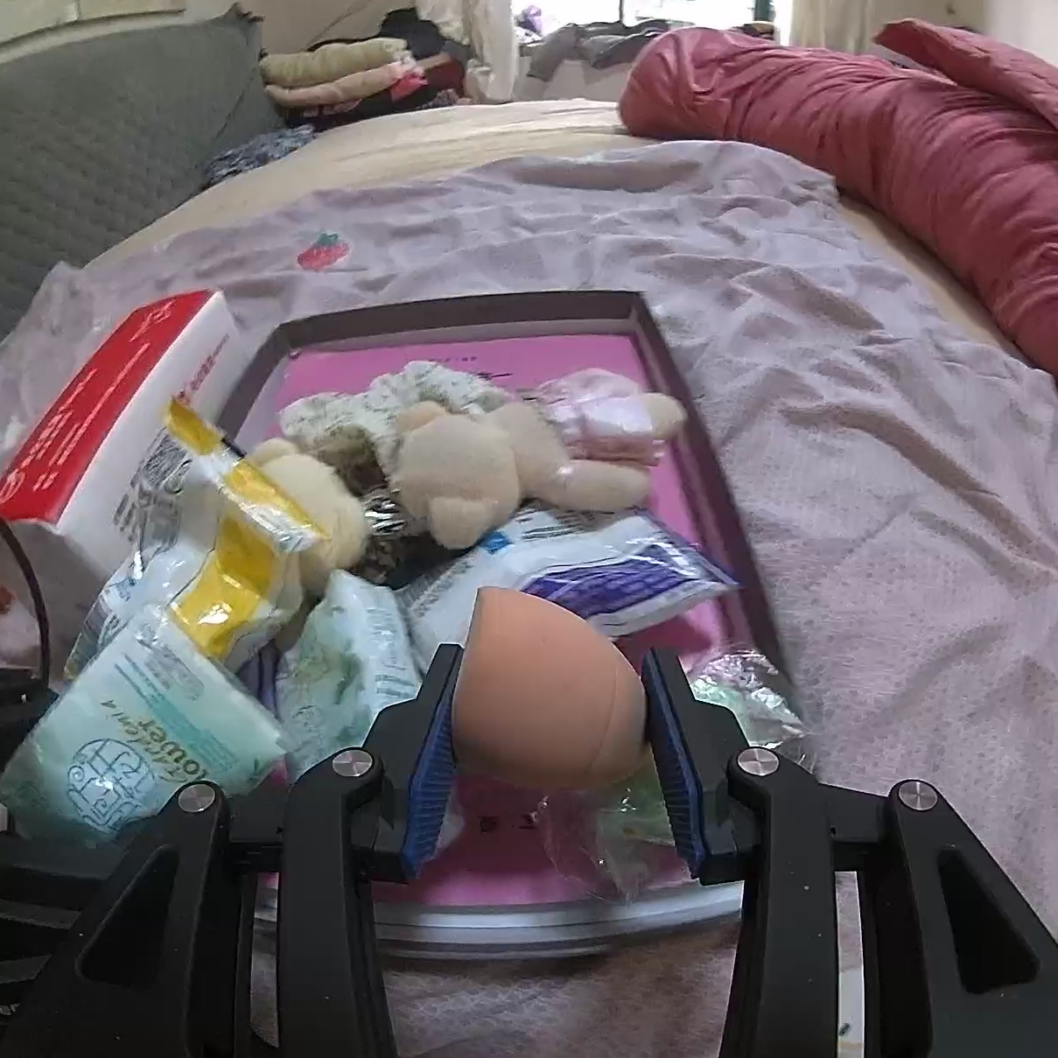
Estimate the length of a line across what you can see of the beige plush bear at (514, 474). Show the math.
True size ≈ 8.5 cm
Edges: (394, 476), (647, 472)
Apparent size = sqrt((647 - 394)^2 + (476 - 472)^2) = 253 px
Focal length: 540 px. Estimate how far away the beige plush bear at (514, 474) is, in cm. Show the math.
Depth = focal length * true size / apparent size = 540 * 8.5 / 253 = 18.1 cm
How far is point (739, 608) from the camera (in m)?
0.176
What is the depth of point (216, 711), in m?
0.105
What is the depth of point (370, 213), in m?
0.509
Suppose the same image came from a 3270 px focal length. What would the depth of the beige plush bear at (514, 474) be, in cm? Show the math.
Depth = focal length * true size / apparent size = 3270 * 8.5 / 253 = 109.9 cm
